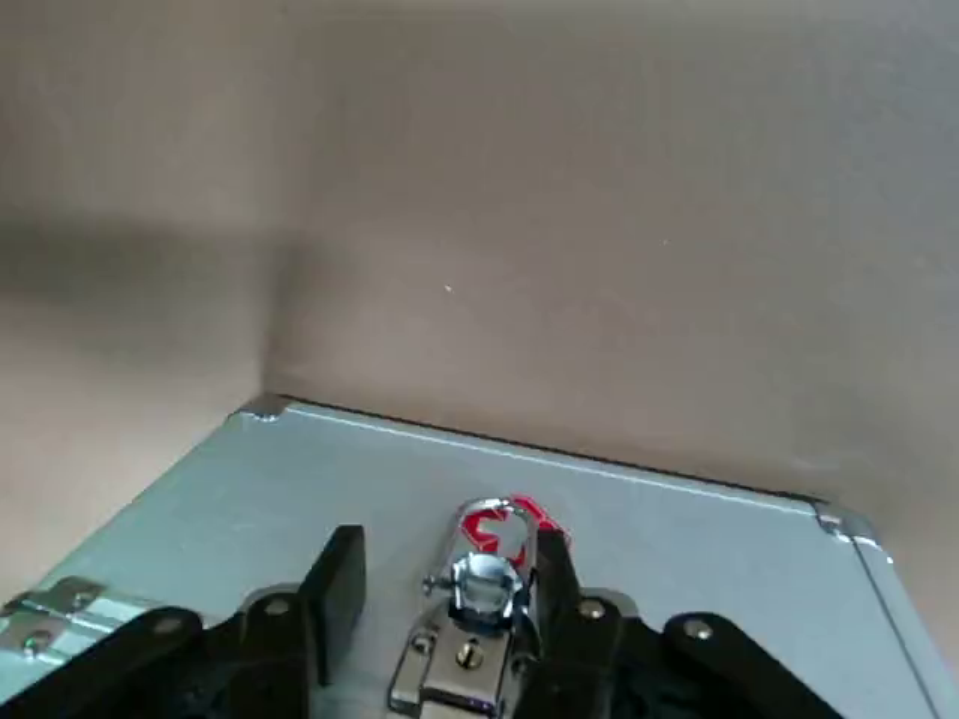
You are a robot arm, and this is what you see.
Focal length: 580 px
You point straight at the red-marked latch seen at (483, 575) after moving 0.009 meters to the right and 0.005 meters down.
